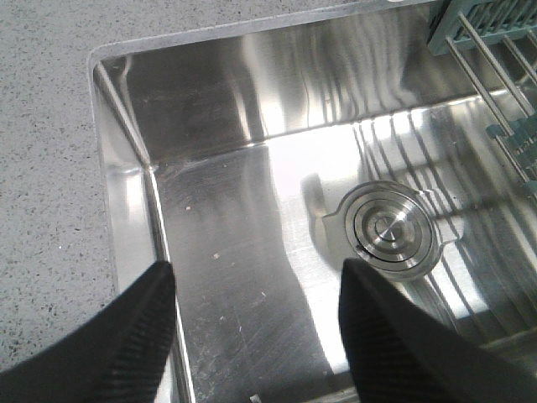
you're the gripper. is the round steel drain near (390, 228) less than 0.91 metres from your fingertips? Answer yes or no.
Yes.

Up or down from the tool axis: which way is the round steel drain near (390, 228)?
Down.

